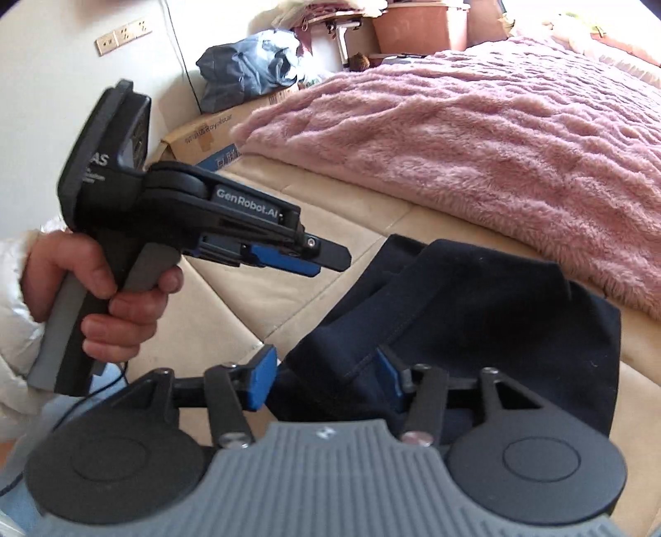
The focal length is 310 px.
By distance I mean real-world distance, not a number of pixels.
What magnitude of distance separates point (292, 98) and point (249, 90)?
715mm

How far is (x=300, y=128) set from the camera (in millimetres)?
504

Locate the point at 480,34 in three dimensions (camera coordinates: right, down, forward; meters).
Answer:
(0.984, -1.560, 1.331)

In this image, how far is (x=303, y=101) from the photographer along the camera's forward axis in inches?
21.70

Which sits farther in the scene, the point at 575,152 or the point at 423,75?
the point at 423,75

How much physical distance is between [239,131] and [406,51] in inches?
62.78

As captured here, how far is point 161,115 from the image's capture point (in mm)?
1093

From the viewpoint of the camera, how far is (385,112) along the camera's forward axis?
1.372ft

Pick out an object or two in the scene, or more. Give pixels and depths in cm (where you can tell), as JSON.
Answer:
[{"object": "blue bag", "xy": [252, 61], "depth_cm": 104.1}, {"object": "cardboard box", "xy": [206, 136], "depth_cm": 110.4}, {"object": "pants", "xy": [496, 301]}]

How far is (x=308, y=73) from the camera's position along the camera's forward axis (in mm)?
1280

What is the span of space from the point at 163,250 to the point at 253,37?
4.426 ft

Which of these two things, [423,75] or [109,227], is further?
[423,75]

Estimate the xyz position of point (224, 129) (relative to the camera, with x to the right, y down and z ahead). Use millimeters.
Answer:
(-428, -619, 1141)

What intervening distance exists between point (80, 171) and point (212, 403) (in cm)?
12.3

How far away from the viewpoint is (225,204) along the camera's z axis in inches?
5.55

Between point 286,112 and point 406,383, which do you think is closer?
point 406,383

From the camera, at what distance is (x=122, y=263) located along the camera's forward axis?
141mm

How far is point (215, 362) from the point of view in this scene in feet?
0.877
